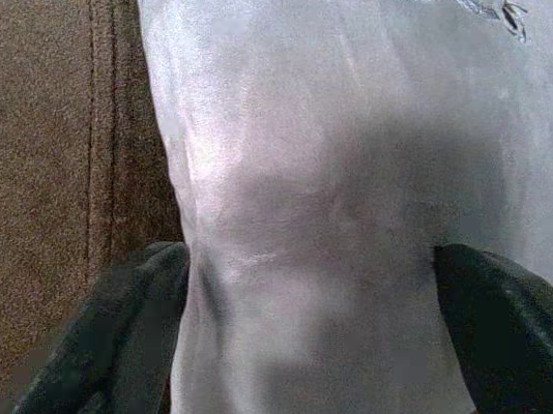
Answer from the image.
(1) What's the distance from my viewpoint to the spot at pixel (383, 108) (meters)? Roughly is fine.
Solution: 0.10 meters.
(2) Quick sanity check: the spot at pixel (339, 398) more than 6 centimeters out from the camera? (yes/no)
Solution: Yes.
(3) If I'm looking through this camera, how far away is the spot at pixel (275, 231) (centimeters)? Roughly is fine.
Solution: 9 centimeters.
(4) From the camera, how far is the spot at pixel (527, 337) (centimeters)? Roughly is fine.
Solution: 7 centimeters.
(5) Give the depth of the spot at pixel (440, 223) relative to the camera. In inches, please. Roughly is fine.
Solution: 4 inches.
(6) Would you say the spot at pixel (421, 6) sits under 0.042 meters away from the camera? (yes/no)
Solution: No.
